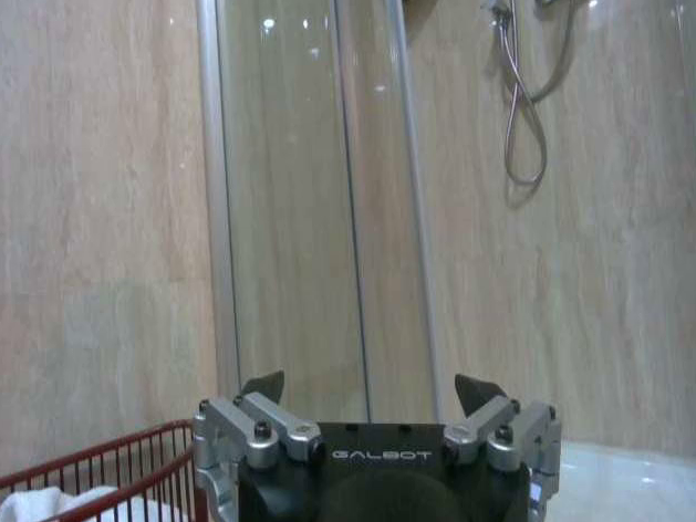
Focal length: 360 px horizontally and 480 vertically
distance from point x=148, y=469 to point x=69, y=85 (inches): 20.5
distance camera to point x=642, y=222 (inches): 37.6
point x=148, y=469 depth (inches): 25.0
